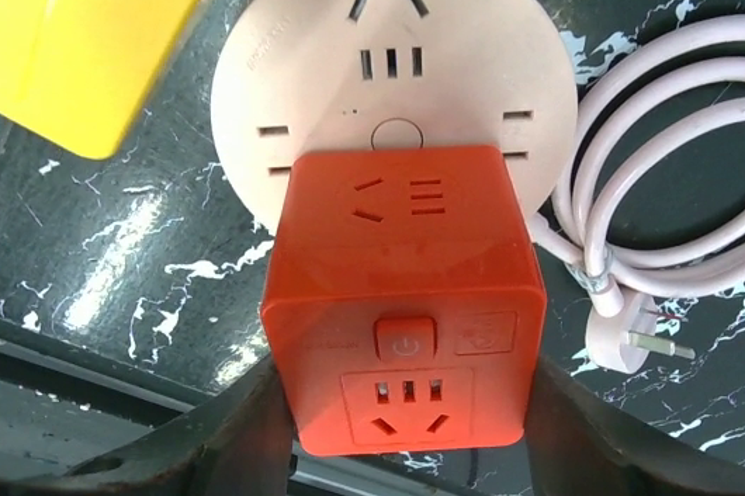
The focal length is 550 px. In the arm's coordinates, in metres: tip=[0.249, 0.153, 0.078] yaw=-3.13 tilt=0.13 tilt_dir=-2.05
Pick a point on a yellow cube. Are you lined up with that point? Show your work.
Yellow cube: pixel (75, 27)
Where the gripper would land: (410, 357)
Gap right in the image ≈ -0.043 m
Gap up in the image ≈ 0.093 m
Image right, in the arm's axes = (cos(yaw), sin(yaw)) = (cos(-3.13), sin(-3.13)) = (-1.000, -0.012)
Image up, in the arm's axes = (-sin(yaw), cos(yaw)) = (0.012, -1.000)
Move = gap right × image right + gap up × image up = -0.043 × (-1.000, -0.012) + 0.093 × (0.012, -1.000) = (0.044, -0.092) m
New position = tip + move = (0.249, 0.153) + (0.044, -0.092) = (0.293, 0.061) m
Distance to move = √(0.044² + (-0.092)²) = 0.102 m
Lined up (within 0.02 m)? 0.102 ≥ 0.02, so no
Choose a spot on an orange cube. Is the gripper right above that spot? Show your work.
Orange cube: pixel (402, 301)
Where the gripper would land: (410, 357)
Gap right in the image ≈ -0.003 m
Gap up in the image ≈ 0.041 m
Image right, in the arm's axes = (cos(yaw), sin(yaw)) = (cos(-3.13), sin(-3.13)) = (-1.000, -0.012)
Image up, in the arm's axes = (-sin(yaw), cos(yaw)) = (0.012, -1.000)
Move = gap right × image right + gap up × image up = -0.003 × (-1.000, -0.012) + 0.041 × (0.012, -1.000) = (0.003, -0.041) m
New position = tip + move = (0.249, 0.153) + (0.003, -0.041) = (0.252, 0.112) m
Distance to move = √(0.003² + (-0.041)²) = 0.041 m
Lined up (within 0.02 m)? 0.041 ≥ 0.02, so no
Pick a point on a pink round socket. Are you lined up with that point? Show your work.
Pink round socket: pixel (384, 69)
Where the gripper would land: (410, 357)
Gap right in the image ≈ -0.003 m
Gap up in the image ≈ 0.062 m
Image right, in the arm's axes = (cos(yaw), sin(yaw)) = (cos(-3.13), sin(-3.13)) = (-1.000, -0.012)
Image up, in the arm's axes = (-sin(yaw), cos(yaw)) = (0.012, -1.000)
Move = gap right × image right + gap up × image up = -0.003 × (-1.000, -0.012) + 0.062 × (0.012, -1.000) = (0.004, -0.062) m
New position = tip + move = (0.249, 0.153) + (0.004, -0.062) = (0.253, 0.091) m
Distance to move = √(0.004² + (-0.062)²) = 0.062 m
Lined up (within 0.02 m)? 0.062 ≥ 0.02, so no
